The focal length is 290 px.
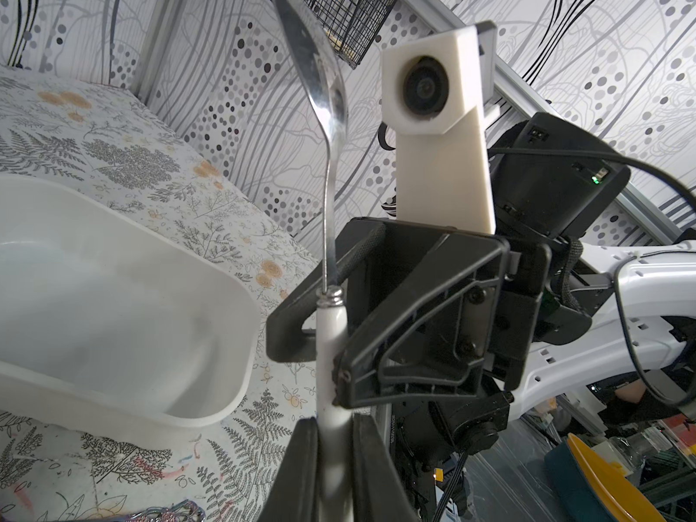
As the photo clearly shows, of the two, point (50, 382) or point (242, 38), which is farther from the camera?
point (242, 38)

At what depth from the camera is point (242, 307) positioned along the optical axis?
1.046ft

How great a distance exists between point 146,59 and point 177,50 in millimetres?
66

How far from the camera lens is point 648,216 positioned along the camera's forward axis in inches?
22.49

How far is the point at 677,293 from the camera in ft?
0.950

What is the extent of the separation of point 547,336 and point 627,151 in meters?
0.537

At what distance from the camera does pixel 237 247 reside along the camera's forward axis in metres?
0.474

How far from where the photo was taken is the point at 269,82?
0.595m

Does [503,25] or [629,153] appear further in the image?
[629,153]

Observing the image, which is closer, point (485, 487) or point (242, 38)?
point (485, 487)

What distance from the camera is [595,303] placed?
0.793ft

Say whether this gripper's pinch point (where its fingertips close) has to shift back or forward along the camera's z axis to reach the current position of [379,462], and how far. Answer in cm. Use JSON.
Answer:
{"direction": "back", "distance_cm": 2.3}

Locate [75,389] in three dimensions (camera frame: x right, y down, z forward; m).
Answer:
(-0.161, 0.071, 0.162)

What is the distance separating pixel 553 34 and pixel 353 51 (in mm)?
335

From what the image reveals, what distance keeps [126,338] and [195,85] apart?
0.567m

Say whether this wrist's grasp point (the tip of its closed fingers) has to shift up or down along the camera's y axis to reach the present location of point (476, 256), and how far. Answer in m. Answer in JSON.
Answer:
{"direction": "up", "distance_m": 0.052}

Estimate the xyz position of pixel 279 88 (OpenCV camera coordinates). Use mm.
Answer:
(-141, -331, 595)

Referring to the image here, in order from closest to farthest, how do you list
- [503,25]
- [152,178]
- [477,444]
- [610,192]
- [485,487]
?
1. [610,192]
2. [477,444]
3. [152,178]
4. [485,487]
5. [503,25]

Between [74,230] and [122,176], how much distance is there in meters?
0.175

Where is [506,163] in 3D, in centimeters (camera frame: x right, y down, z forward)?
(9.9, -5.7, 19.1)

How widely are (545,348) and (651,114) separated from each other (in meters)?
0.479

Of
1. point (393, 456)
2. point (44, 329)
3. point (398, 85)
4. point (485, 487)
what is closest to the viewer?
point (398, 85)

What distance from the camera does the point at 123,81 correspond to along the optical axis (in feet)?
1.908

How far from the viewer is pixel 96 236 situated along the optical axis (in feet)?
0.889

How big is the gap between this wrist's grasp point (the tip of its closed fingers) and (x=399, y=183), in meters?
0.109

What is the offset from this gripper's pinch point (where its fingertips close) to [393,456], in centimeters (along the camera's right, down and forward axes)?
(6.3, 18.6, 28.7)

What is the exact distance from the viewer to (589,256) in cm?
26.2
